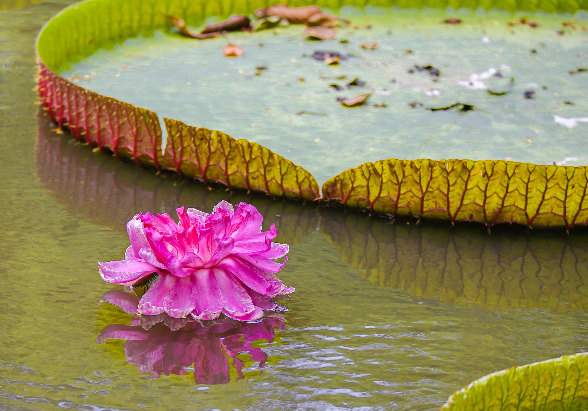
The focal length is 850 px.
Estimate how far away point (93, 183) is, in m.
1.358
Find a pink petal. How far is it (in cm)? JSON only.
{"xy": [254, 277], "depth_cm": 103.7}
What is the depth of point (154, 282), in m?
1.036
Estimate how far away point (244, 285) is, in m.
1.049
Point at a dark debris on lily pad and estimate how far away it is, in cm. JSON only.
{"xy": [456, 105], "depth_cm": 158.3}
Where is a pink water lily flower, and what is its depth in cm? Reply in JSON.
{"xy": [202, 263], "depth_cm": 101.8}
